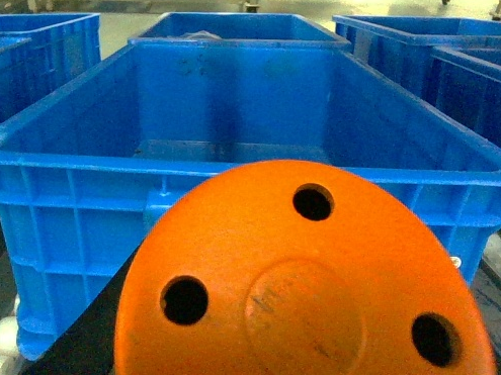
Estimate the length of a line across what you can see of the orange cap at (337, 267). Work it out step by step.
Physical span ≈ 5.9 cm
Opposite edges: (130, 267), (456, 267)
Apparent span = 456 − 130 = 326 px
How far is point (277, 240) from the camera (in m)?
0.070
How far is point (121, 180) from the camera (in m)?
0.225
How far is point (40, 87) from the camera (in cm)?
69.4
